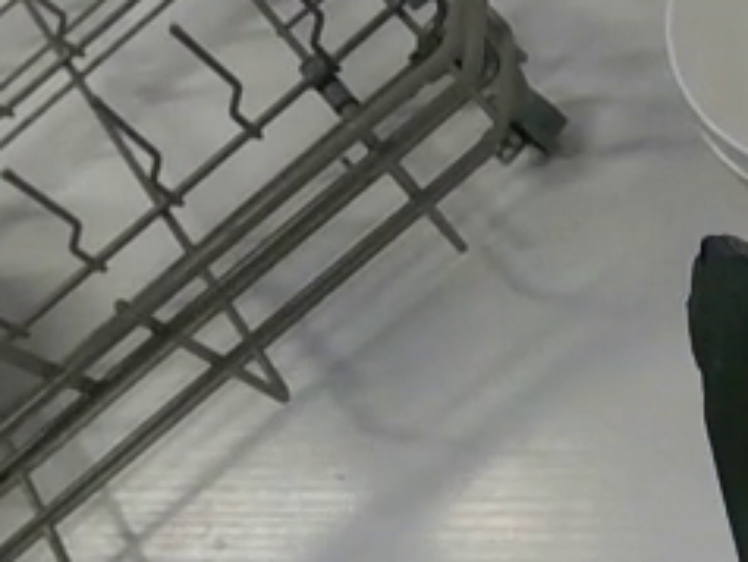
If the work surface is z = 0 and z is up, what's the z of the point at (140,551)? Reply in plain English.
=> It's 0 centimetres up.
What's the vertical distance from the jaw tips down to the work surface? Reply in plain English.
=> The tips are 32 centimetres up.
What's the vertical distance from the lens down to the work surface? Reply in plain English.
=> The camera is at 45 centimetres.
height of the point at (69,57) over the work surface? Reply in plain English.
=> It's 3 centimetres up.
